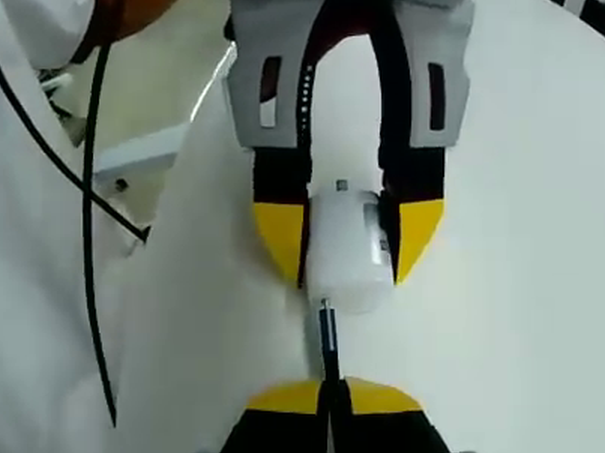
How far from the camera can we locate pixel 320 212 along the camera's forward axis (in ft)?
0.470

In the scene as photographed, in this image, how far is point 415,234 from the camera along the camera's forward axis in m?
0.131

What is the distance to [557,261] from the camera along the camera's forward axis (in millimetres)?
154

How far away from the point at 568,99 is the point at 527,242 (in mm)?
284

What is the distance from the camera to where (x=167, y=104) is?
156.2 cm

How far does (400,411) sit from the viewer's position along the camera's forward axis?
0.078 metres

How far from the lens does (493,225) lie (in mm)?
173

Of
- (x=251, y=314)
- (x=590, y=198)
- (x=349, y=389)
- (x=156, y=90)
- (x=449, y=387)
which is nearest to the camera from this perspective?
(x=349, y=389)

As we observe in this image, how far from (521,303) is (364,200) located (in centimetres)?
10.9

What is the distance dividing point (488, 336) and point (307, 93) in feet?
0.474

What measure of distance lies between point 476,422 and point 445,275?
8.1 centimetres

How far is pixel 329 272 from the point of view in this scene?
5.09 inches

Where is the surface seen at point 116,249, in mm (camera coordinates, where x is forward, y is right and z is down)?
(263, -178, 20)

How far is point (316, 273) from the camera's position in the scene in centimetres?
13.1

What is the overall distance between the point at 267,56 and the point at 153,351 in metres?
0.148

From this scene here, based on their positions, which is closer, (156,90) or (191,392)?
(191,392)

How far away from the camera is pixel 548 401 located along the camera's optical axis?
10.8 cm

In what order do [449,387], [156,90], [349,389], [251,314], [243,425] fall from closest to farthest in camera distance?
[243,425] < [349,389] < [449,387] < [251,314] < [156,90]

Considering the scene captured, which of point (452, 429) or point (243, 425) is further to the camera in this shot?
point (452, 429)

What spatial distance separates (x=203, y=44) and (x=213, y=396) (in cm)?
253.6

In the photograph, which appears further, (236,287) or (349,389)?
(236,287)

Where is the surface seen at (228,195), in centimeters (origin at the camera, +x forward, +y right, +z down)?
(20.0, -4.7, -2.0)

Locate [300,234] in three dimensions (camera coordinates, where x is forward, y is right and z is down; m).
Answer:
(0.133, -0.001, 0.003)
